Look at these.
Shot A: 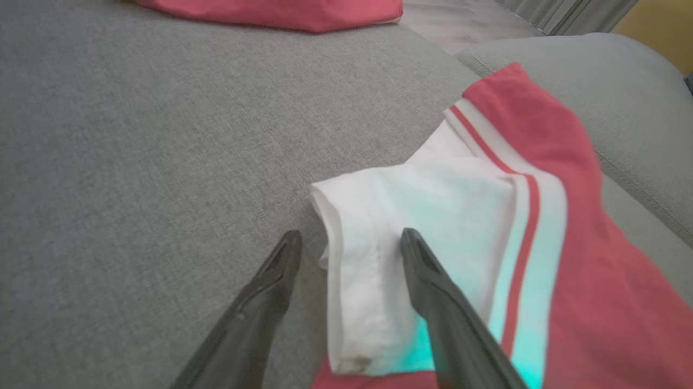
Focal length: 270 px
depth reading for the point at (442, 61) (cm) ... 26.5
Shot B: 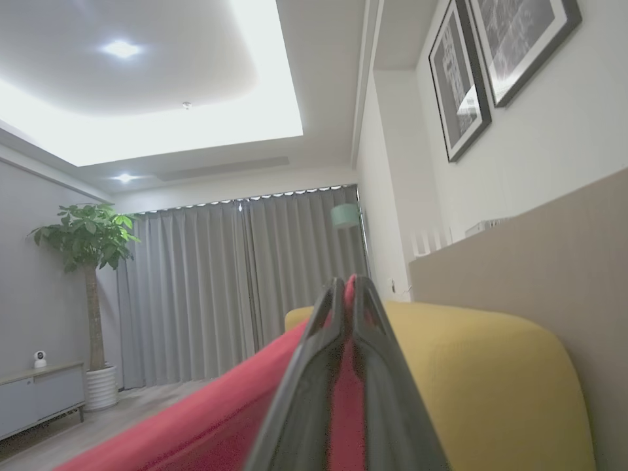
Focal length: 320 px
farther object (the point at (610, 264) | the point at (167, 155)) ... point at (167, 155)
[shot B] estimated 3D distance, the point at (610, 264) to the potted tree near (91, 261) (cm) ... 391.9
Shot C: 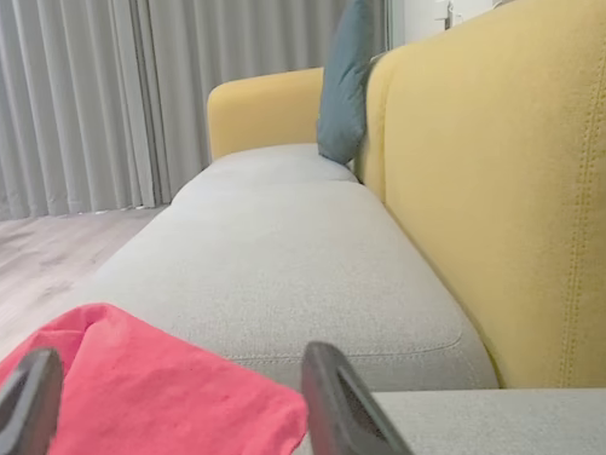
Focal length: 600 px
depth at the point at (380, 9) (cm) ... 362.8
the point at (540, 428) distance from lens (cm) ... 39.0
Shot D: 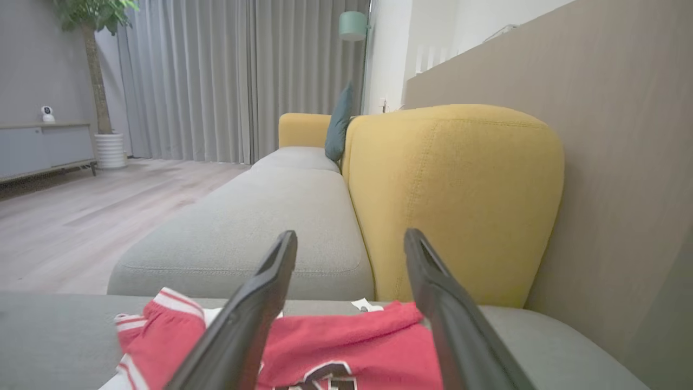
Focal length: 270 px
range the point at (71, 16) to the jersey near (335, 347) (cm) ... 379.2
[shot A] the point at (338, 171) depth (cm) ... 12.7
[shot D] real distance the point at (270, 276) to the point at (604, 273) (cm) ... 55.9
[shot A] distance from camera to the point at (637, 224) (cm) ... 18.7
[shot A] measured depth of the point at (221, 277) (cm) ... 8.9
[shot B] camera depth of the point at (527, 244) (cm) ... 68.1
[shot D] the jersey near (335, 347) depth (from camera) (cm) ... 29.3
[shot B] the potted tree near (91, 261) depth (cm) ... 333.9
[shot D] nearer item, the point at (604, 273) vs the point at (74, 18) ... point at (604, 273)
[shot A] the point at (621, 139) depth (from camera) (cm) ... 37.3
